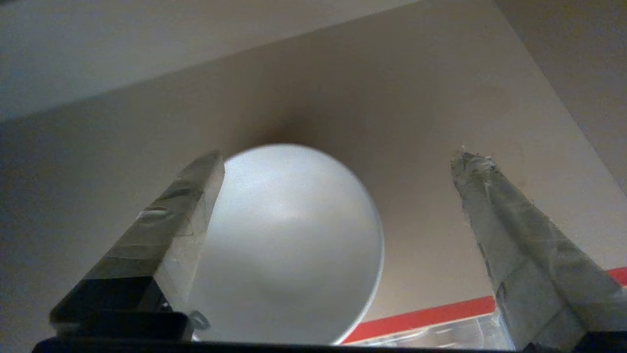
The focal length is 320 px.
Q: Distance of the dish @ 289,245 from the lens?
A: approx. 19.9 centimeters
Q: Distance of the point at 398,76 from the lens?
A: approx. 27.6 centimeters
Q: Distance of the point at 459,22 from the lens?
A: approx. 28.9 centimeters
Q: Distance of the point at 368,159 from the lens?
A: approx. 24.7 centimeters
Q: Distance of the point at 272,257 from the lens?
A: approx. 19.6 centimeters
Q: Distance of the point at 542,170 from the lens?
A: approx. 21.9 centimeters
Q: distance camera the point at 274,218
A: approx. 20.5 centimeters
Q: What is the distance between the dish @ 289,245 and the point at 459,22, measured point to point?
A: approx. 25.7 centimeters
